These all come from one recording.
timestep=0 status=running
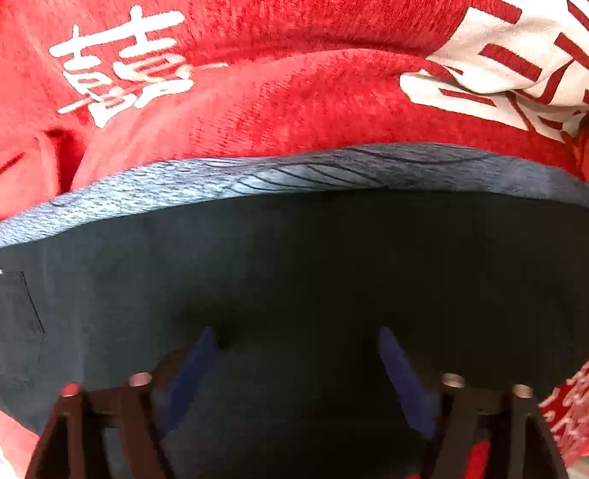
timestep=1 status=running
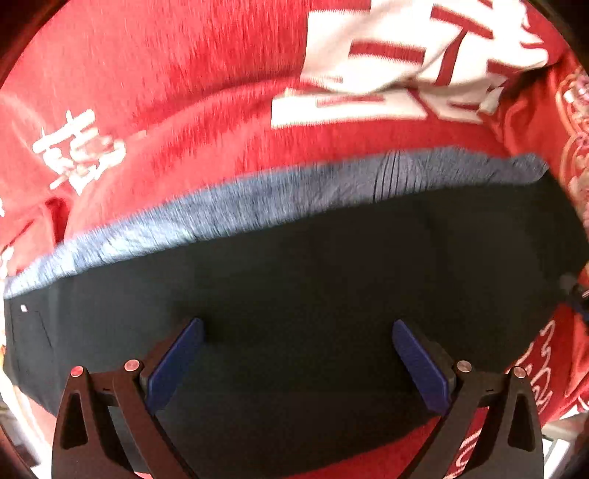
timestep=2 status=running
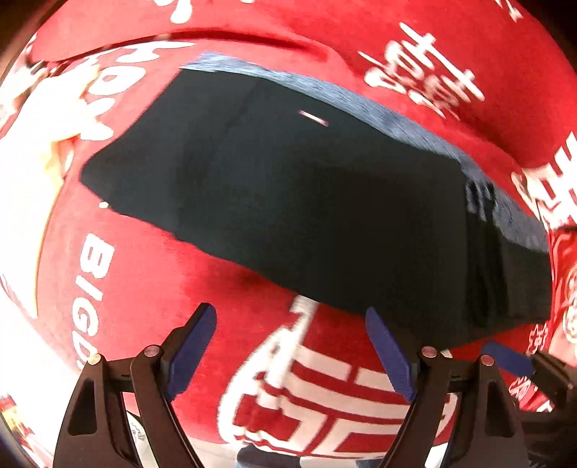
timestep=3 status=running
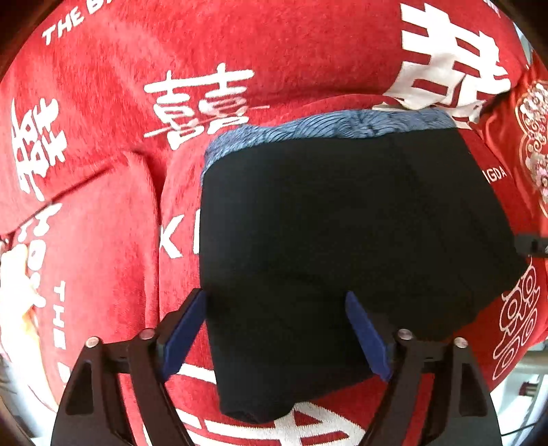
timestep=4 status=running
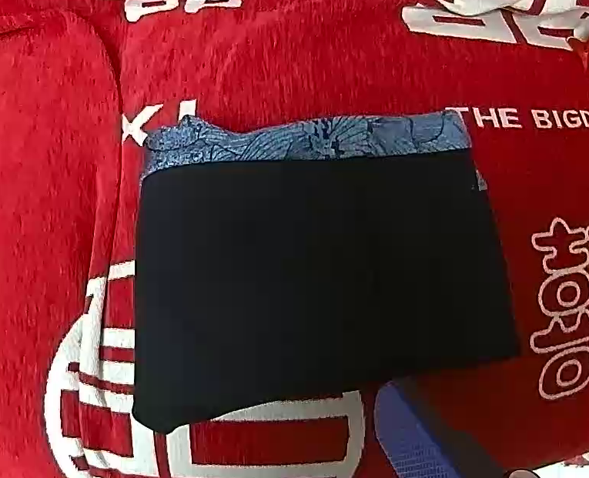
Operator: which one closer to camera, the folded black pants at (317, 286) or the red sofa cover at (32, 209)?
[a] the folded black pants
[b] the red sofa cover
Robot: a
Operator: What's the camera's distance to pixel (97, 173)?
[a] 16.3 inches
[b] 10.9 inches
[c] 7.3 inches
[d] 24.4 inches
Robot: a
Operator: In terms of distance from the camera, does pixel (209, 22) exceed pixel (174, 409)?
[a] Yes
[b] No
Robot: a
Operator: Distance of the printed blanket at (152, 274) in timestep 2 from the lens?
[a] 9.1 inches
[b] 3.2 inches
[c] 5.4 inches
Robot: c
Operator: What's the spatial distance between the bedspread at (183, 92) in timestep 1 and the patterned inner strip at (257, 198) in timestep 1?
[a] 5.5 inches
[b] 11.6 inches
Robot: a
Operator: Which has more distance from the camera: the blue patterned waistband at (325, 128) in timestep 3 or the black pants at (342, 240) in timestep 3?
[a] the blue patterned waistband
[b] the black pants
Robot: a
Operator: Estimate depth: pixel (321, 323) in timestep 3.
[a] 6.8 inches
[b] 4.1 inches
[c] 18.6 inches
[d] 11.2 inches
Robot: b
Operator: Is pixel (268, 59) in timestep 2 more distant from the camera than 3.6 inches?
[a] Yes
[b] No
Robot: a
